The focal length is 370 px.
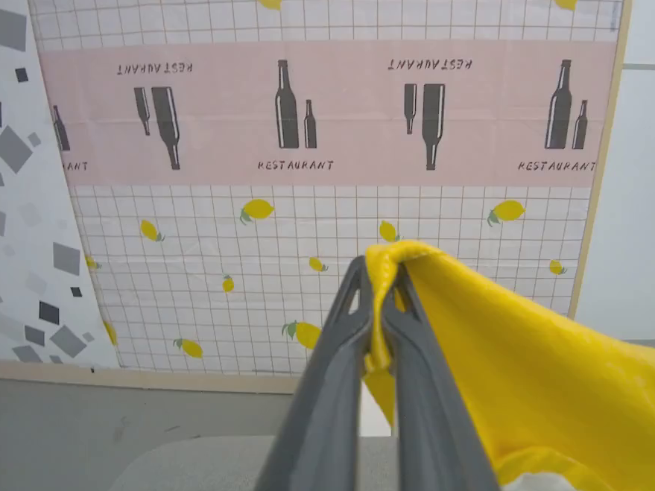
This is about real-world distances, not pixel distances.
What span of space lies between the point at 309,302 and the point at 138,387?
0.630 meters

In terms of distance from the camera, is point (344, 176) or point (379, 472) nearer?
point (379, 472)

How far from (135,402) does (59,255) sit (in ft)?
1.531

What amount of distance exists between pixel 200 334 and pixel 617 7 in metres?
1.247

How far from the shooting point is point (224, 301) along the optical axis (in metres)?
0.990

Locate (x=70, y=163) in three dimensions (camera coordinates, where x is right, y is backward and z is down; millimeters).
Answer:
(-611, -904, -196)

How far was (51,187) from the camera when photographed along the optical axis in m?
0.926

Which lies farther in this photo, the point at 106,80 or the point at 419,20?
the point at 106,80

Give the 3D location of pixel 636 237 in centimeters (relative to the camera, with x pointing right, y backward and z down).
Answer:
(89.7, -95.1, -2.4)

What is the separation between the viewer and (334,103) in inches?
30.69

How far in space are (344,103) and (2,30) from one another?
0.764 m

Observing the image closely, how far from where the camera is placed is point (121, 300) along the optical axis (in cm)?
103.1

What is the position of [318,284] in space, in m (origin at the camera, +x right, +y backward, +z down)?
(-0.022, -0.935, 0.098)

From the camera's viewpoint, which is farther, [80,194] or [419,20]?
[80,194]

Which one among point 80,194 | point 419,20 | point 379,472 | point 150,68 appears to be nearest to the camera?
point 379,472

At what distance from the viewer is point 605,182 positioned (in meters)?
0.912

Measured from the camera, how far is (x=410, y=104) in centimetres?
76.0

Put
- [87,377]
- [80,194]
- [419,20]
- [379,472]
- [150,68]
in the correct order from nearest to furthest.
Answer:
[379,472] → [419,20] → [150,68] → [80,194] → [87,377]

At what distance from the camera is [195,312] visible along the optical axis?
1.014 metres

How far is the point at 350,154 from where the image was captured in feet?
2.664

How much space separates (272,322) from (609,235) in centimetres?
99.2

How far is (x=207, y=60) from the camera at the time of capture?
78.3 cm

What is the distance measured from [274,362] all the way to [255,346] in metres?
0.072
